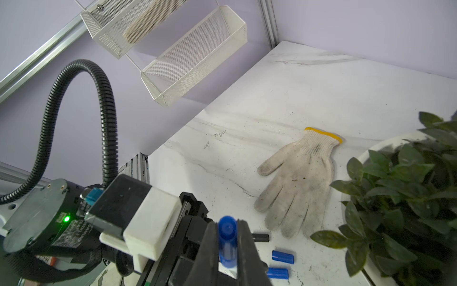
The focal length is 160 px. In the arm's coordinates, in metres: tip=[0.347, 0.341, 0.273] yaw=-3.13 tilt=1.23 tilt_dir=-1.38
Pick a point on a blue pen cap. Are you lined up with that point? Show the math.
Blue pen cap: at (227, 222)
Where the gripper would land if lowered vertically: (290, 267)
Error right in the image ≈ 0.006 m (measured parallel to the ground, though from here the point appears left of the landing spot)
Error up in the image ≈ 0.001 m
Image right, in the arm's axes = (cos(yaw), sin(yaw)) = (cos(-3.13), sin(-3.13)) = (-1.000, -0.012)
Image up, in the arm's axes = (-sin(yaw), cos(yaw)) = (0.012, -1.000)
Move = error right × image right + error up × image up = 0.006 × (-1.000, -0.012) + 0.001 × (0.012, -1.000) = (-0.006, -0.001) m
New position = tip + move = (0.347, 0.341) + (-0.006, -0.001) = (0.341, 0.340) m
Distance to move = √((-0.006)² + (-0.001)²) = 0.006 m
Lined up (within 0.02 m)? 0.006 < 0.02, so yes
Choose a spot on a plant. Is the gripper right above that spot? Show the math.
Plant: at (400, 228)
Where the gripper would land if lowered vertically: (290, 267)
Error right in the image ≈ 0.108 m
Error up in the image ≈ 0.007 m
Image right, in the arm's axes = (cos(yaw), sin(yaw)) = (cos(-3.13), sin(-3.13)) = (-1.000, -0.012)
Image up, in the arm's axes = (-sin(yaw), cos(yaw)) = (0.012, -1.000)
Move = error right × image right + error up × image up = 0.108 × (-1.000, -0.012) + 0.007 × (0.012, -1.000) = (-0.108, -0.008) m
New position = tip + move = (0.347, 0.341) + (-0.108, -0.008) = (0.239, 0.333) m
Distance to move = √((-0.108)² + (-0.008)²) = 0.108 m
Lined up (within 0.02 m)? 0.108 ≥ 0.02, so no
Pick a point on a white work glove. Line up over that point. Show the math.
White work glove: at (302, 180)
Where the gripper would land if lowered vertically: (290, 267)
Error right in the image ≈ 0.058 m
Error up in the image ≈ 0.128 m
Image right, in the arm's axes = (cos(yaw), sin(yaw)) = (cos(-3.13), sin(-3.13)) = (-1.000, -0.012)
Image up, in the arm's axes = (-sin(yaw), cos(yaw)) = (0.012, -1.000)
Move = error right × image right + error up × image up = 0.058 × (-1.000, -0.012) + 0.128 × (0.012, -1.000) = (-0.056, -0.129) m
New position = tip + move = (0.347, 0.341) + (-0.056, -0.129) = (0.291, 0.212) m
Distance to move = √((-0.056)² + (-0.129)²) = 0.141 m
Lined up before the move (within 0.02 m)? 0.141 ≥ 0.02, so no
